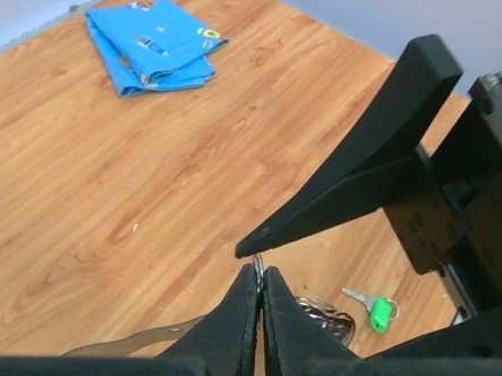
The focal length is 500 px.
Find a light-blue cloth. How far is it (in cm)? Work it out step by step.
Pixel: (154, 41)
Endpoints: (102, 55), (220, 34)
Size in pixels = sqrt((220 - 102)^2 + (55 - 34)^2) = 120 px
Real size: about 18.7 cm
Depth = focal length * real size / size in pixels = 500 * 18.7 / 120 = 77.9 cm
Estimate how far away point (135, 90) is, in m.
0.690
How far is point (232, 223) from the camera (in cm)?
59.2
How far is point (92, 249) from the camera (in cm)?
54.6
